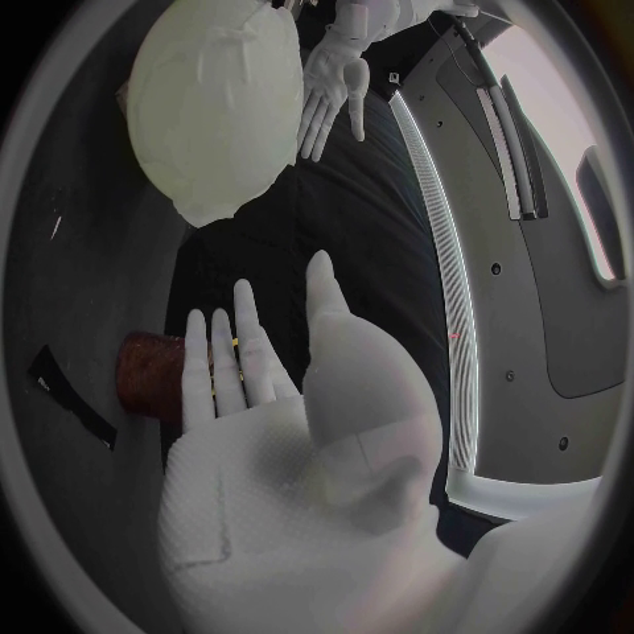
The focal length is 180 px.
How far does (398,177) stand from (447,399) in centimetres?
152.1

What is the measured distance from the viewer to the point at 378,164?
1.131 m

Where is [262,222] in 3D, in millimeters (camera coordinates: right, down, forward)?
(-214, -324, 708)

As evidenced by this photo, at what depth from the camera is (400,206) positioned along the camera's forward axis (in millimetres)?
1155

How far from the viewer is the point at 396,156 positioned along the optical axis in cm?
128.8

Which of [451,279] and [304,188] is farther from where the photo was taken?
[451,279]

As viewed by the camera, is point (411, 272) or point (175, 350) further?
point (411, 272)

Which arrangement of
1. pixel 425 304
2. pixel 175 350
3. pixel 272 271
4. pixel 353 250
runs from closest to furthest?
1. pixel 175 350
2. pixel 272 271
3. pixel 353 250
4. pixel 425 304

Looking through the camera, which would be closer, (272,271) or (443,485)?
(272,271)

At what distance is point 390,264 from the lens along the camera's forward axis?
3.298 feet

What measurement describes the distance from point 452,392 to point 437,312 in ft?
1.871

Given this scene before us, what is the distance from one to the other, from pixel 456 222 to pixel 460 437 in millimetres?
1439

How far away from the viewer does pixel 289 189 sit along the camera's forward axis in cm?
78.8

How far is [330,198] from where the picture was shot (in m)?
0.886

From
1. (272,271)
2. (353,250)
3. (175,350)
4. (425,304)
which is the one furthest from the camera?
(425,304)

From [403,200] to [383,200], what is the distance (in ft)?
0.892

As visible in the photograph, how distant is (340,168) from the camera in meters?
0.953

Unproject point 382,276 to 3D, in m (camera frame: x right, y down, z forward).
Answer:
(0.404, -0.182, 0.964)

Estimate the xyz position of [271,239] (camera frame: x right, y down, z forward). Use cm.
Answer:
(-17.2, -26.1, 71.8)

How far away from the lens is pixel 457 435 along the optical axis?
1.054 m

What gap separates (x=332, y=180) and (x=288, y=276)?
22.48 inches

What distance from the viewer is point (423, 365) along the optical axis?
1.034 meters

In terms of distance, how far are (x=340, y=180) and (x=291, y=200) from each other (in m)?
0.367
